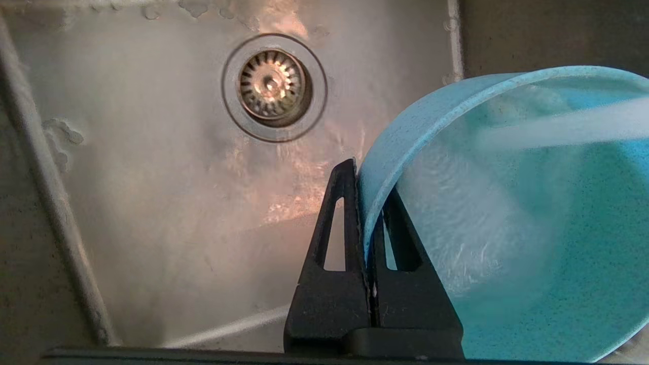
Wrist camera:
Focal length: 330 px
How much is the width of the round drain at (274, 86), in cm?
Roughly 11.4 cm.

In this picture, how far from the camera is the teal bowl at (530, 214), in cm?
Roughly 17.5 cm.

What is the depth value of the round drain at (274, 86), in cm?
Roughly 36.4 cm.

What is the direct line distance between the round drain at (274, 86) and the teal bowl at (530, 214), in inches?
Roughly 11.1 in.

